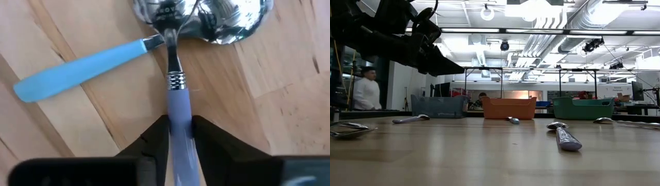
The depth of the lavender-handled spoon at (176, 110) is four inches.
In camera coordinates, pixel (58, 60) has a depth of four inches.
The photo places pixel (120, 12) at a depth of three inches.
